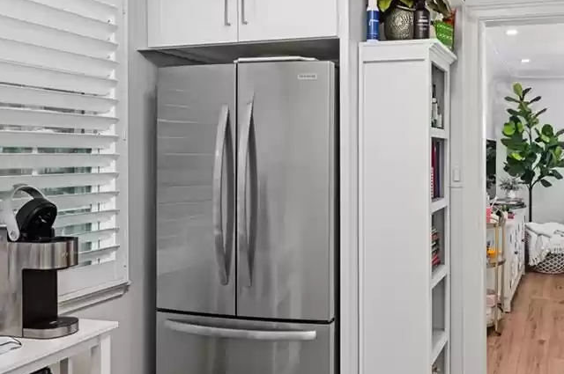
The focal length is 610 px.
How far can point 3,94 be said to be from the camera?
2.47 m

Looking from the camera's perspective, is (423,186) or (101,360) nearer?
(101,360)

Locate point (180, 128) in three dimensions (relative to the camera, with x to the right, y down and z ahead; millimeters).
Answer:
(-420, -267, 2869)

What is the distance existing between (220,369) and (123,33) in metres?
1.58

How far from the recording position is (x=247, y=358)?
108 inches

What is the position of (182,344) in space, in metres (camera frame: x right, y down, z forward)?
(-0.40, 0.70, 2.90)

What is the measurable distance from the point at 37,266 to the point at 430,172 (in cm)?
155

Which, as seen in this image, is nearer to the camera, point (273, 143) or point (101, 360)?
point (101, 360)

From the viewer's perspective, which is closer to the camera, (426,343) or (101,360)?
(101,360)

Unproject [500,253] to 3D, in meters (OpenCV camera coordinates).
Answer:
(1.75, 0.52, 4.57)

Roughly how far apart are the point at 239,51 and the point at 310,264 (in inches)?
46.4

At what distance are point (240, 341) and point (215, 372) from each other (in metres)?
0.19

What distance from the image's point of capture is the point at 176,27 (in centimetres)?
298

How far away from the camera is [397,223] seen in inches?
106

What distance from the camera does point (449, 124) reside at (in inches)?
121

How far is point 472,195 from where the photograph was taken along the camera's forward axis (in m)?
3.08

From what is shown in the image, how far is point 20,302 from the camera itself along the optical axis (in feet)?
6.92

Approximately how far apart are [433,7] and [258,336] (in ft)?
5.54

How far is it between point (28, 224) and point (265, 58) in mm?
1167

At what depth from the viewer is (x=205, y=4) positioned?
114 inches

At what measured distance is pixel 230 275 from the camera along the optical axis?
276 centimetres
